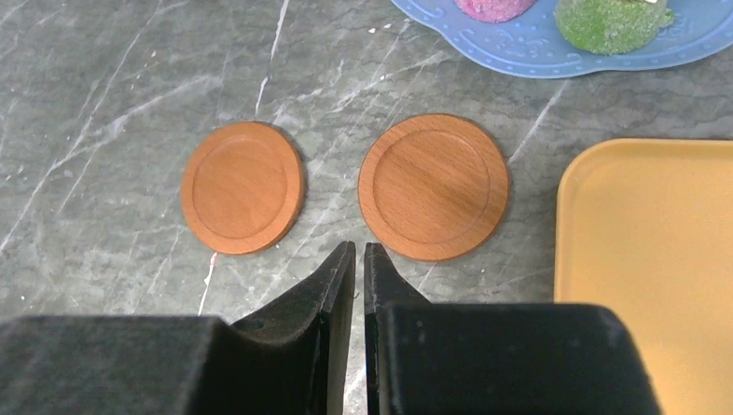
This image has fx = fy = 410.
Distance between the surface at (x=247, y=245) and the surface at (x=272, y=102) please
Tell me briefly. ~101 millimetres
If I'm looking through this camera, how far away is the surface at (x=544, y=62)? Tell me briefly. Somewhere near 227 millimetres.
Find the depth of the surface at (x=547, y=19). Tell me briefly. Depth: 241 millimetres.
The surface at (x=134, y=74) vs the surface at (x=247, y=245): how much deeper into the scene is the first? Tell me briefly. I'd say 50 millimetres.
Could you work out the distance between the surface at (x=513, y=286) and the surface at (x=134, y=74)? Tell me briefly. The distance is about 315 millimetres.
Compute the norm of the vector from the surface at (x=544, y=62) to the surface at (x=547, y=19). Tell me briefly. The distance is about 36 millimetres.
